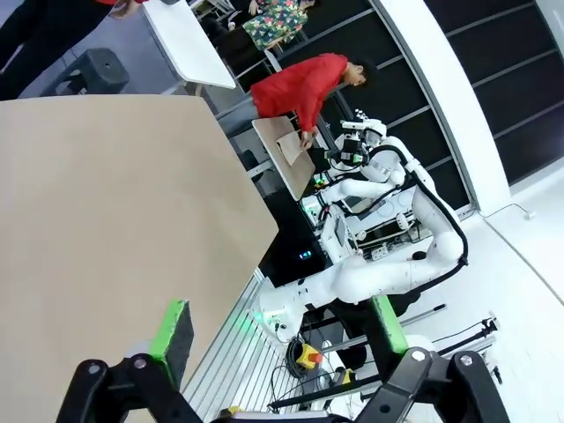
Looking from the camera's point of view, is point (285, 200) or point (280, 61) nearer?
point (285, 200)

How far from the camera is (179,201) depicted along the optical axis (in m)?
0.739

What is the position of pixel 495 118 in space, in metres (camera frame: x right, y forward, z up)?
(3.200, 3.870, 1.465)

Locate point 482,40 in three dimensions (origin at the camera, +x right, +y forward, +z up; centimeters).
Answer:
(290.7, 346.6, 255.2)

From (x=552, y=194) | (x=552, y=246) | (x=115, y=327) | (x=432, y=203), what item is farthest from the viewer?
(x=552, y=194)

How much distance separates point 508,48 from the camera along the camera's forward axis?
3389 mm

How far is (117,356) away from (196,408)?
1.136 ft

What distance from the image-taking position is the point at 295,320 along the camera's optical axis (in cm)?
109.1

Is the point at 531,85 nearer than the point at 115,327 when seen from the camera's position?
No

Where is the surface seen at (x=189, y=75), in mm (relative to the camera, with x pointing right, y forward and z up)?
(-353, 1120, 546)

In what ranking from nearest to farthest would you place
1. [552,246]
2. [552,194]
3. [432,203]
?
[432,203]
[552,246]
[552,194]

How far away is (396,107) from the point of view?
441.0 cm

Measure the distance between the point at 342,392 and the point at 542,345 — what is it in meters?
2.437

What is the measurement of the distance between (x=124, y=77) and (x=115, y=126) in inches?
44.25

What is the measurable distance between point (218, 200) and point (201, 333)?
1.370 ft

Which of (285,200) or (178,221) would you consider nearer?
(178,221)

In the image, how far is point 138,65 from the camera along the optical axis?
203.0cm

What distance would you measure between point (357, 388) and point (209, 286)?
0.454 m

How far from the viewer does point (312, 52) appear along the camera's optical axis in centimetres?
434.5

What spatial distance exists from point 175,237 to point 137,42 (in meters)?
2.215

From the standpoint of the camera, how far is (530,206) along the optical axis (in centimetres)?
364.2

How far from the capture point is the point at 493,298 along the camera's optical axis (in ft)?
9.165

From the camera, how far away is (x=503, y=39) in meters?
3.360
